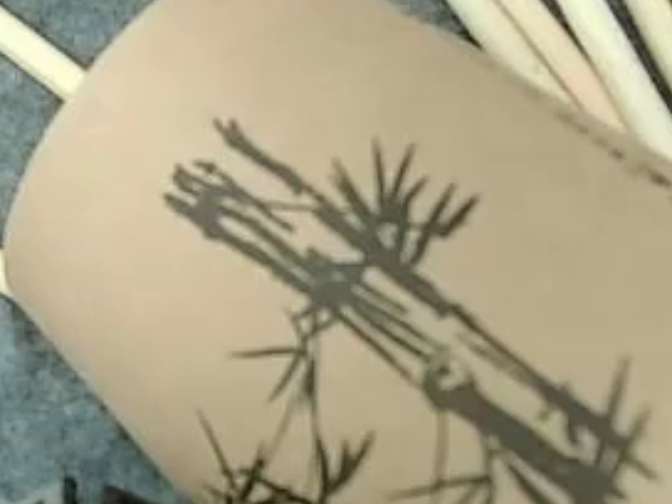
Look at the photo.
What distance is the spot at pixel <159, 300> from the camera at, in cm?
Roughly 11.1 cm from the viewpoint.
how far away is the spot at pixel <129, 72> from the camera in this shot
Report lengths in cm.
Around 11.7 cm.
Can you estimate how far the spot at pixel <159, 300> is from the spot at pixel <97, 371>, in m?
Around 0.016 m.
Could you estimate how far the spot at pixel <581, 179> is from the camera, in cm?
10.5 cm, roughly.
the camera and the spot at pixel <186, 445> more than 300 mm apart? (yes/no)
No
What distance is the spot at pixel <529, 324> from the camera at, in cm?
Somewhere near 9.8 cm.
